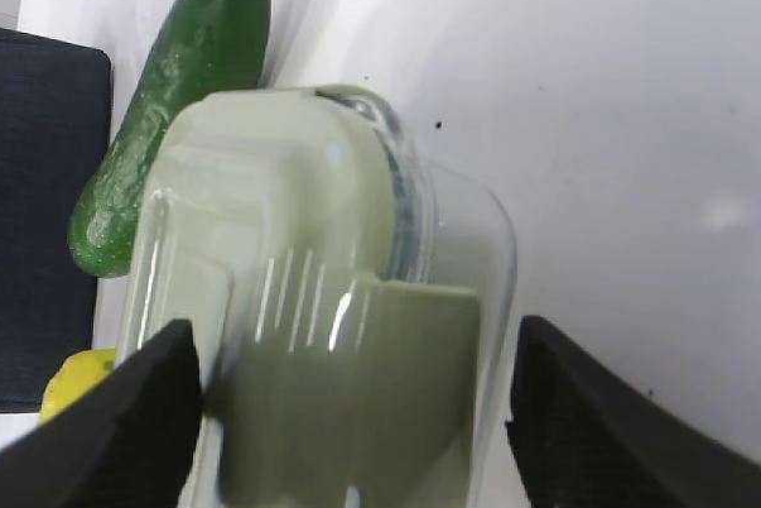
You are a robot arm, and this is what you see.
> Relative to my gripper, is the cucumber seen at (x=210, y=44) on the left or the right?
The cucumber seen at (x=210, y=44) is positioned to the gripper's left.
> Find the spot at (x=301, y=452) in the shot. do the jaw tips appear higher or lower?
In the shot, the jaw tips appear higher than the spot at (x=301, y=452).
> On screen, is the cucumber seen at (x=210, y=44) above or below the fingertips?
In the photo, the cucumber seen at (x=210, y=44) is above the fingertips.
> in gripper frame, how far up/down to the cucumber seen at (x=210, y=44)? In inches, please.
The gripper's vertical error to the cucumber seen at (x=210, y=44), expressed in its own frame, is 1.6 inches up.
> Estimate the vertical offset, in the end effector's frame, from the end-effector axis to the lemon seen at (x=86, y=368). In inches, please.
The gripper's vertical error to the lemon seen at (x=86, y=368), expressed in its own frame, is 4.0 inches down.
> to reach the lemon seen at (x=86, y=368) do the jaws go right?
no
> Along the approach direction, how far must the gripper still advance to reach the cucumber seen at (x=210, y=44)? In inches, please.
The along-axis distance from the fingertips to the cucumber seen at (x=210, y=44) works out to 5.1 inches.
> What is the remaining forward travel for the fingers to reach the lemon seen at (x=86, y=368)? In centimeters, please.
In the pointing direction, the distance still to close between the jaws and the lemon seen at (x=86, y=368) is 13.5 centimeters.
